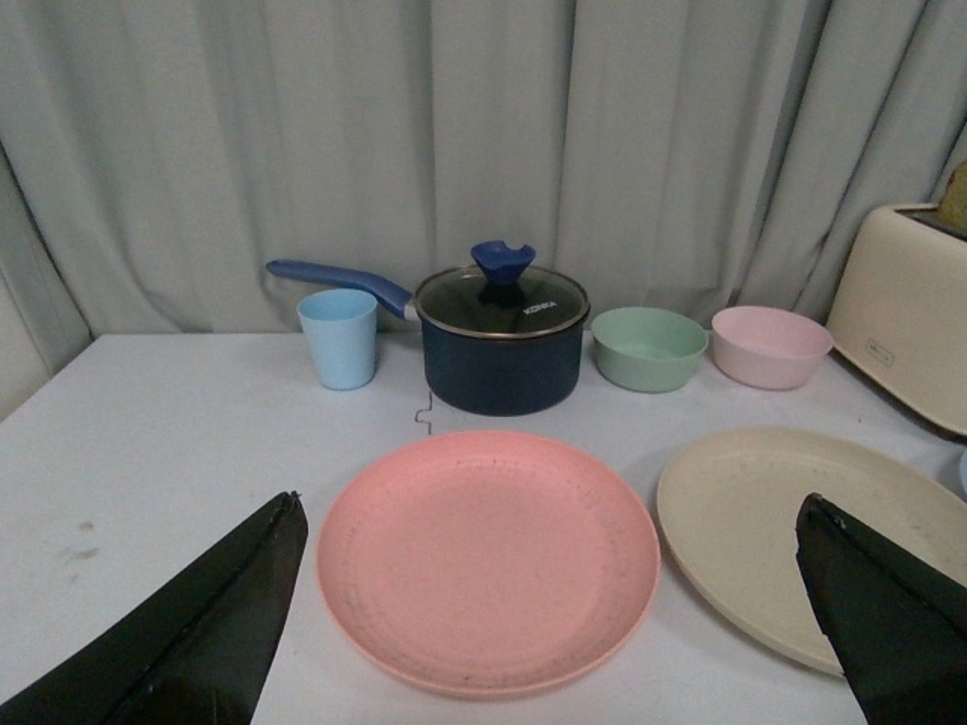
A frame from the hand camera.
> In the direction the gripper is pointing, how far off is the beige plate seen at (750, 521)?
25.1cm
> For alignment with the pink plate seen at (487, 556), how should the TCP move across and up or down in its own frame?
left by 0.6cm / down by 25.5cm
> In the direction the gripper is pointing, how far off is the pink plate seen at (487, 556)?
22.4cm
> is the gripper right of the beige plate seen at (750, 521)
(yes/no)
no
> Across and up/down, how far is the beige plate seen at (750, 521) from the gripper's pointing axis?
right by 18.9cm / down by 24.9cm
